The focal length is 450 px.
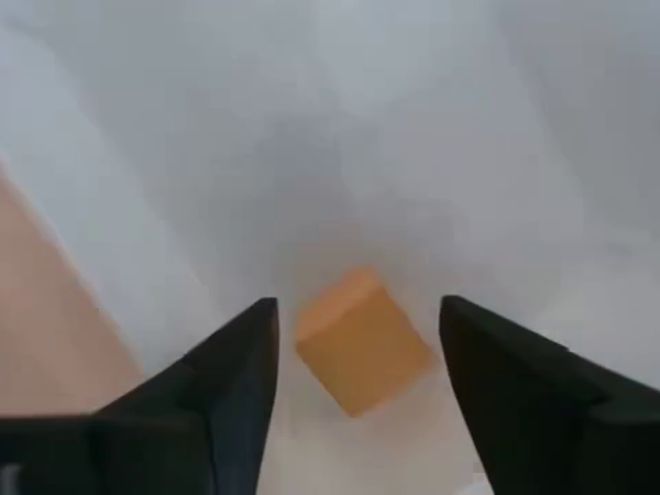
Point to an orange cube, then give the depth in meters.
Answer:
(359, 359), 0.130 meters

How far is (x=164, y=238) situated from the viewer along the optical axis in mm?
157

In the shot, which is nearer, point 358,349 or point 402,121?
point 358,349

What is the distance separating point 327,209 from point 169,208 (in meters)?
0.06

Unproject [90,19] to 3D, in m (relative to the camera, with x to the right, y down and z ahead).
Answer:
(-0.079, -0.075, 0.143)

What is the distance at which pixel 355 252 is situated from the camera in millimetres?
162

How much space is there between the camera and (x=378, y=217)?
6.33 inches

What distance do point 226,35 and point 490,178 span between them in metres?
0.10

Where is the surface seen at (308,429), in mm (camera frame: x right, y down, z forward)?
(-8, 70, 171)

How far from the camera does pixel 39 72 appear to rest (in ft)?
0.47

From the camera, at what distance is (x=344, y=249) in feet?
0.53

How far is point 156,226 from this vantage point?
6.15 inches

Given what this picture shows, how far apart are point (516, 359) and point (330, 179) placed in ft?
0.32

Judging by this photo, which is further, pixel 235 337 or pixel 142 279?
pixel 142 279

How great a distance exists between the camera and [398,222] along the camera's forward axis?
0.529ft

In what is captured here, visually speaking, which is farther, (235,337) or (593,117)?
(593,117)

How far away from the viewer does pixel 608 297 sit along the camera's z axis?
160mm
